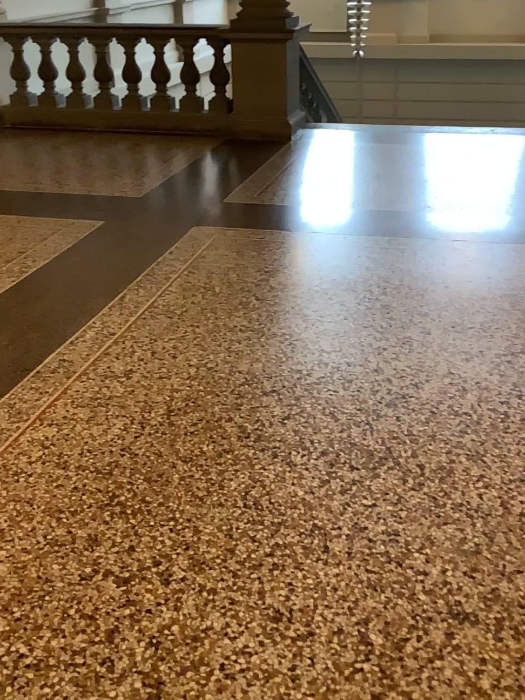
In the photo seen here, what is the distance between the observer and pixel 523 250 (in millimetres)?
4426

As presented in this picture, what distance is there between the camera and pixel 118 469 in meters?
2.70

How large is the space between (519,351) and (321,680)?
184cm

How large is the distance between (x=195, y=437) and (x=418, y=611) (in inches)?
40.4

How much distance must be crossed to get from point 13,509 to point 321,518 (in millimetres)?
879

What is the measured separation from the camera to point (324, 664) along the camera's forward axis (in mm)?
1960

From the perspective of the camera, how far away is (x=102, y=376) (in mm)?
3271

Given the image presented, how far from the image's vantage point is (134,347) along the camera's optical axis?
137 inches

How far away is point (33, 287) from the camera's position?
413 cm

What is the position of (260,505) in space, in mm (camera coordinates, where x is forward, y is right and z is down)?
(2509, -5, 446)

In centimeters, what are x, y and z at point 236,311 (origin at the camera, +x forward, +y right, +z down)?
(380, -12, -17)

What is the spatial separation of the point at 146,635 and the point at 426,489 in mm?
933

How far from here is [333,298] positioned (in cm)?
391

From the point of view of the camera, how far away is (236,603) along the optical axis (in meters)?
2.15

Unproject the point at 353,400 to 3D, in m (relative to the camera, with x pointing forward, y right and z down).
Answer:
(3.05, 0.32, 0.18)

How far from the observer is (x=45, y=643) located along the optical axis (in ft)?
6.70
